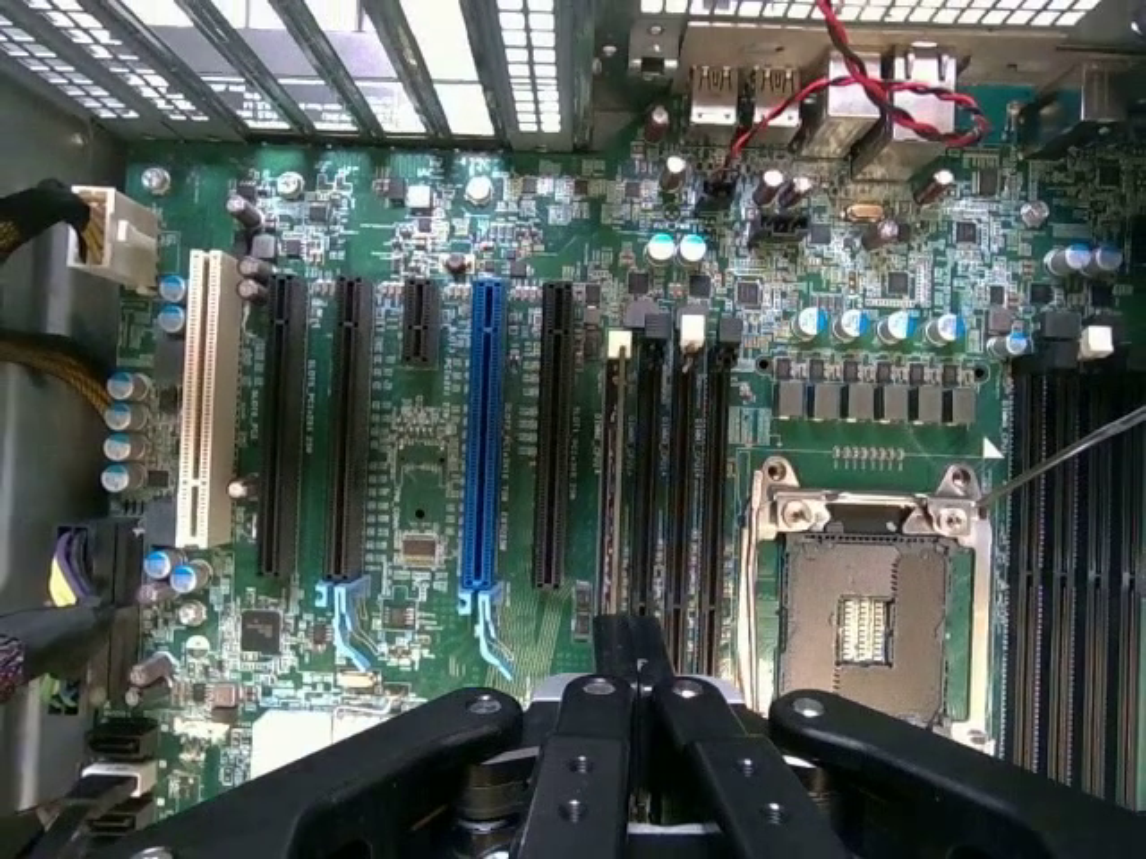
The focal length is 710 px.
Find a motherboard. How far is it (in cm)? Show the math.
Position in the image: (459, 403)
Opposite edges: (108, 476), (1014, 427)
Size in pixels = √((1014 - 108)² + (476 - 427)²) = 907 px
Real size ≈ 27.2 cm
Depth = focal length × real size / size in pixels = 710 × 27.2 / 907 = 21.3 cm
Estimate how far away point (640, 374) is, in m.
0.211
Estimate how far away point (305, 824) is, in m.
0.076
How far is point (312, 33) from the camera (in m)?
0.160
